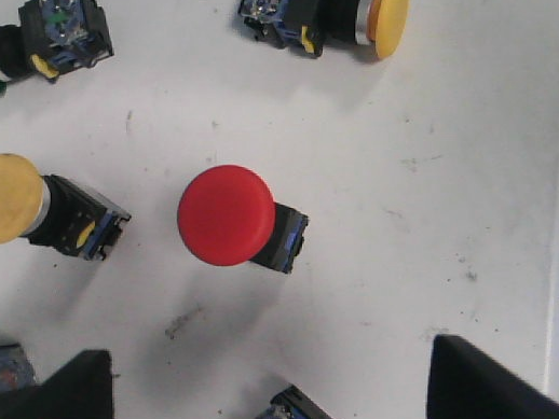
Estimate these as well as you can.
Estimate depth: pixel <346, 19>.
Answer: Roughly 24.4 centimeters
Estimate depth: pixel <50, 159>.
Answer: Roughly 30.2 centimeters
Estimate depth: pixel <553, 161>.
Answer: Roughly 23.7 centimeters
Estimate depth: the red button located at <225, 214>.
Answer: Roughly 19.3 centimeters
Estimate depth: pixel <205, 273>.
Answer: Roughly 26.9 centimeters
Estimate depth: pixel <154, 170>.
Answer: Roughly 28.5 centimeters
